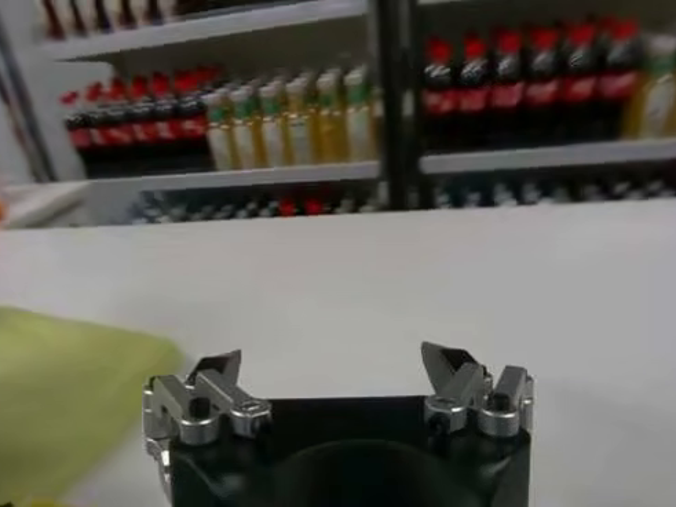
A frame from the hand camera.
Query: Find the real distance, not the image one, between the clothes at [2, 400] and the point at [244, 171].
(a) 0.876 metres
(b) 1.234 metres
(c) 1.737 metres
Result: a
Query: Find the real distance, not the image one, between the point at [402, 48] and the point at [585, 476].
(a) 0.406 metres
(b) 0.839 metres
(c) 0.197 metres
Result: b
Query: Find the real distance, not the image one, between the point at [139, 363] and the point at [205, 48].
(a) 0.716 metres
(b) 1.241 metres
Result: b
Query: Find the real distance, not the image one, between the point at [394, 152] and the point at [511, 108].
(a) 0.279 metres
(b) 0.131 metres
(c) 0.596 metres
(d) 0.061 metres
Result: a
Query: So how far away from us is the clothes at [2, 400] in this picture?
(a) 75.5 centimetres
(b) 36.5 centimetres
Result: b
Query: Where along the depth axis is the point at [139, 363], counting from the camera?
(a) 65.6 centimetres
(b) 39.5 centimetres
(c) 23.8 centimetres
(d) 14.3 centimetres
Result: b
